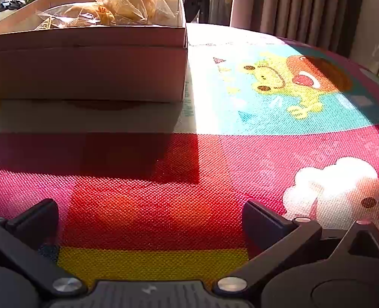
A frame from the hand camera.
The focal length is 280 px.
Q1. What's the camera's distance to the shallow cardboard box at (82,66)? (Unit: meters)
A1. Roughly 0.207 m.

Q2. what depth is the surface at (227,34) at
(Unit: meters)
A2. Roughly 0.380 m.

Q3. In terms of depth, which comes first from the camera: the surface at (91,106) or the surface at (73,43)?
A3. The surface at (73,43).

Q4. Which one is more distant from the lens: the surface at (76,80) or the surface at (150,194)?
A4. The surface at (76,80).

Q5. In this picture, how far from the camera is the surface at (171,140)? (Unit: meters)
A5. Roughly 0.196 m.

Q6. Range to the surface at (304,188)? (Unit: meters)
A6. Roughly 0.164 m.

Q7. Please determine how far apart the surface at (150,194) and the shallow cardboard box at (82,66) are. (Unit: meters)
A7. Roughly 0.123 m.

